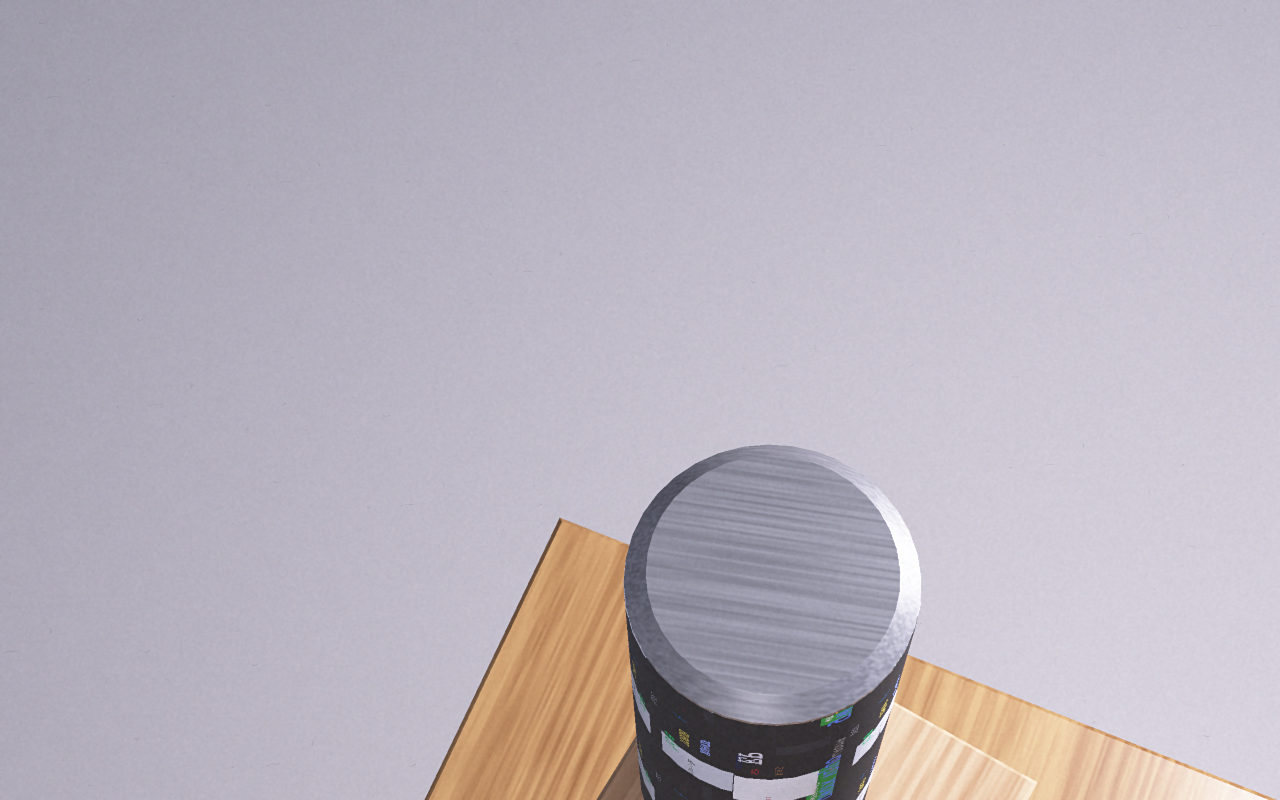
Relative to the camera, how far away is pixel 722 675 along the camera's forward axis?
0.358 m

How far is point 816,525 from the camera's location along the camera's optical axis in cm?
37.0

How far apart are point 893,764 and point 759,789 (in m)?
0.097

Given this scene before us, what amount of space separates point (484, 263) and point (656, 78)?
8.25 inches

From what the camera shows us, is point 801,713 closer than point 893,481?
Yes

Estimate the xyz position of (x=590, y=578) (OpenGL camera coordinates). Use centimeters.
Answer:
(-1.9, -6.9, -79.8)

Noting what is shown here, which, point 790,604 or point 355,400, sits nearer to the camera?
point 790,604

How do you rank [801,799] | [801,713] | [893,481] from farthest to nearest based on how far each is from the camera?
1. [893,481]
2. [801,799]
3. [801,713]

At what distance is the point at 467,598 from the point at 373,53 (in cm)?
46.7

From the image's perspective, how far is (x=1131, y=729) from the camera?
4.574ft

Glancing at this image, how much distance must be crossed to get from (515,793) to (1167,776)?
0.239 meters

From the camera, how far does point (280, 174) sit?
1.597 metres

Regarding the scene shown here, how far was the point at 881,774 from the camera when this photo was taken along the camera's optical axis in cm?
48.6

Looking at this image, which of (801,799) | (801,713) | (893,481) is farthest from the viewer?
(893,481)

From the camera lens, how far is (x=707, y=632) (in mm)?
362

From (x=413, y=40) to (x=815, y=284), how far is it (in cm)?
38.4

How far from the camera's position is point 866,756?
410mm

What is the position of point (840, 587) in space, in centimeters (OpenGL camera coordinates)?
(3.5, -3.3, -36.5)

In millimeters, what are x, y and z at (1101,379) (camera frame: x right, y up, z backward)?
(335, 15, -1507)

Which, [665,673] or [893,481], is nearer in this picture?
[665,673]

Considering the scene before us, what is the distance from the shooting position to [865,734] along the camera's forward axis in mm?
389

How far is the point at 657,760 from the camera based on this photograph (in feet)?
1.376

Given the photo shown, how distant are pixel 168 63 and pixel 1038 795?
3.631 ft
